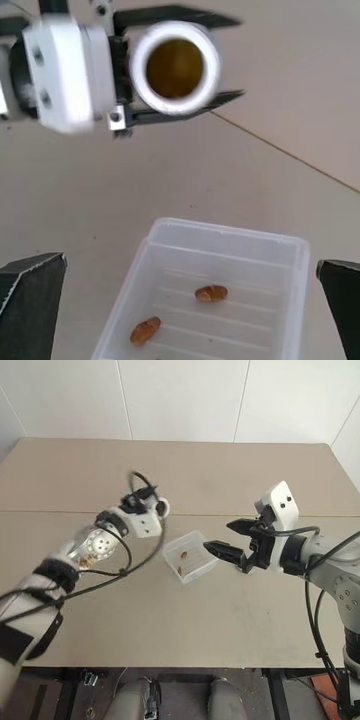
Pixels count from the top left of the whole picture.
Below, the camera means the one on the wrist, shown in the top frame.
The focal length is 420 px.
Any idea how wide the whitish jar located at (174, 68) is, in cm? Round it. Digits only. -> 5
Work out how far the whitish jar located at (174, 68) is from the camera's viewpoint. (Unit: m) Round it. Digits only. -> 0.21
